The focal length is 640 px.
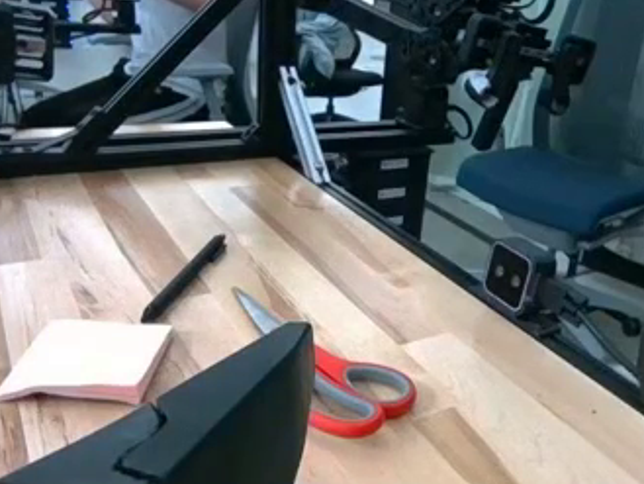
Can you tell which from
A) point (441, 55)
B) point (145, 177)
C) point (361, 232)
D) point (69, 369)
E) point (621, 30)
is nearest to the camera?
point (69, 369)

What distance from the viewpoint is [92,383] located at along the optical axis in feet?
1.22

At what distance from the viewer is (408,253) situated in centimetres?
56.8

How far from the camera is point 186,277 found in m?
0.50

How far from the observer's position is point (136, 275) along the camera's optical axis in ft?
1.68

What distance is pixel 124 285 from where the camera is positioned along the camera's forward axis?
50.0 cm

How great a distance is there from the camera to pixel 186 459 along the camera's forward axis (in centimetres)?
6.5

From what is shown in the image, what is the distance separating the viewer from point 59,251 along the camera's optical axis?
1.782 feet

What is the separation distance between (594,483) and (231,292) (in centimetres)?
28.7

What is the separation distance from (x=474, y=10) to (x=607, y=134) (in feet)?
4.37

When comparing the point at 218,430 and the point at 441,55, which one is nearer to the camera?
the point at 218,430

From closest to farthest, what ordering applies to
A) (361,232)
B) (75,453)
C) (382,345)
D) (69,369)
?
1. (75,453)
2. (69,369)
3. (382,345)
4. (361,232)

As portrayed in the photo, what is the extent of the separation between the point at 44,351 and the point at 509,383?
285mm

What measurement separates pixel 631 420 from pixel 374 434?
160 millimetres

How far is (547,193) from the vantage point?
1709 mm

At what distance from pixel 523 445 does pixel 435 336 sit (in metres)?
0.12

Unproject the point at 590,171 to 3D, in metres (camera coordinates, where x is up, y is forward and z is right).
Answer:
(0.224, 1.899, 0.846)

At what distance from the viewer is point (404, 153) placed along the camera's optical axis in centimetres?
88.4

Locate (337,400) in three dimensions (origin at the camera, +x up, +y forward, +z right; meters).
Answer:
(-0.092, 0.371, 0.010)

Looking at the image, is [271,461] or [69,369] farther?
[69,369]

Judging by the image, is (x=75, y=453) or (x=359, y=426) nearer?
(x=75, y=453)

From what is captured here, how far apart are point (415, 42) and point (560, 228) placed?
3.314ft

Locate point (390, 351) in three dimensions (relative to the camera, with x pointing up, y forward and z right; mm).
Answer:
(-74, 426, 47)
